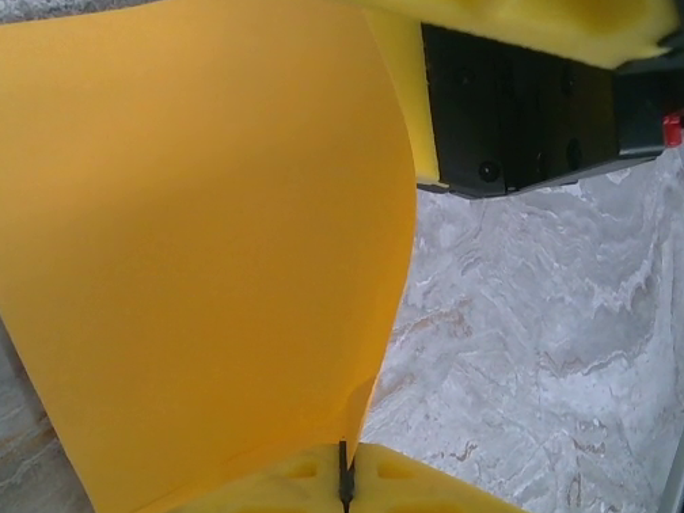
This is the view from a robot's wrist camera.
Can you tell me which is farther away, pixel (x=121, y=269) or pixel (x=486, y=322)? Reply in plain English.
Of pixel (x=121, y=269) and pixel (x=486, y=322), the one sitting further away is pixel (x=486, y=322).
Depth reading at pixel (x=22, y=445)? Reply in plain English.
In this image, the depth of pixel (x=22, y=445) is roughly 10.0 cm.
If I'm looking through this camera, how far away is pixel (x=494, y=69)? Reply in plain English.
From the lens, pixel (x=494, y=69) is about 14.2 cm away.
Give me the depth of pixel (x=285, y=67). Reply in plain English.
Relative to the camera, pixel (x=285, y=67) sits at a depth of 14.5 cm.
